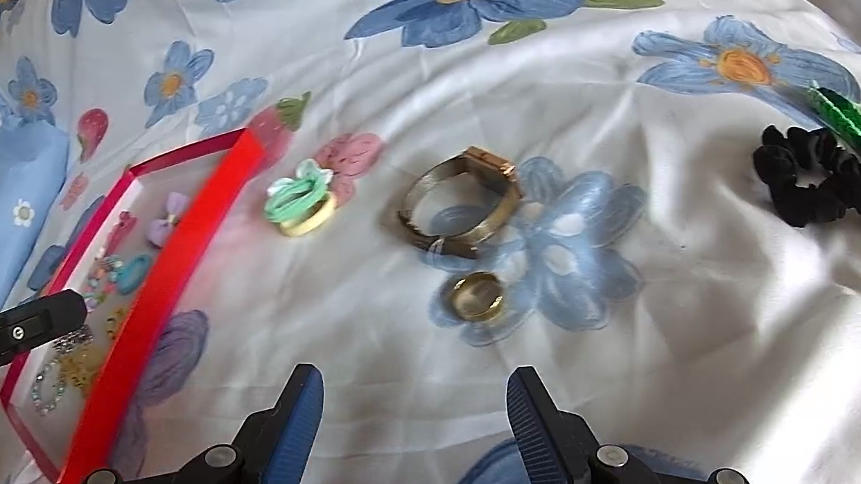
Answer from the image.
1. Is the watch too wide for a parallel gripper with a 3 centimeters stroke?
yep
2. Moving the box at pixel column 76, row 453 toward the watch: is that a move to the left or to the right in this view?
right
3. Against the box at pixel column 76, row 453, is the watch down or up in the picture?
up
